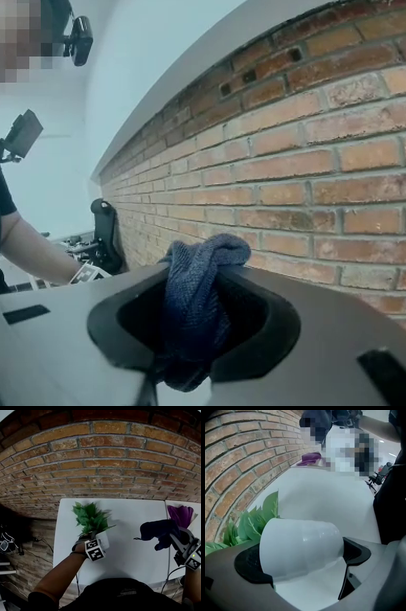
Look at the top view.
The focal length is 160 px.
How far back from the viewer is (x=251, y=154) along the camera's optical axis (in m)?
0.369

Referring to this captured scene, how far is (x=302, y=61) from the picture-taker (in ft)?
0.738

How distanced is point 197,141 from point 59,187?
2.449 m

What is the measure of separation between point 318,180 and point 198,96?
1.403 feet

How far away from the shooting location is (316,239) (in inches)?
11.63

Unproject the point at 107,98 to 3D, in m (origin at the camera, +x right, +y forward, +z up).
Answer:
(-0.594, 0.770, 0.651)

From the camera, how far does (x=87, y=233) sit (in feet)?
5.579

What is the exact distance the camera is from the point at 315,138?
0.853ft

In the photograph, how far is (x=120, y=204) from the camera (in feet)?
4.372

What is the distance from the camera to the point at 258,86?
0.310 metres

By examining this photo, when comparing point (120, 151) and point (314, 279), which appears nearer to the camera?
point (314, 279)

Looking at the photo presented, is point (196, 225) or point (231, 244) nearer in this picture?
point (231, 244)

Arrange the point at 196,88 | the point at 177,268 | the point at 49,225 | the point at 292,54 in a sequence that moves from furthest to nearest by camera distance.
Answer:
the point at 49,225
the point at 196,88
the point at 292,54
the point at 177,268

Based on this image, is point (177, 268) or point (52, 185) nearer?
point (177, 268)

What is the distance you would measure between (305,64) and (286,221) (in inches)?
13.51

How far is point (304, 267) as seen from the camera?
1.059 ft

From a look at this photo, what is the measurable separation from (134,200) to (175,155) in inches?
23.35

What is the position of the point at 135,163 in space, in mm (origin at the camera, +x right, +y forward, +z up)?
(-421, 917, 241)

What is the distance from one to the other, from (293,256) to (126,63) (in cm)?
95.4

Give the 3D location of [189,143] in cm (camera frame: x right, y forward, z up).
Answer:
(-4.9, 52.7, 20.7)

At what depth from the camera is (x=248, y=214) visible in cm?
41.0

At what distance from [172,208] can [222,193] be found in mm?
298

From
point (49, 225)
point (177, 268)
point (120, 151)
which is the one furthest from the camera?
point (49, 225)
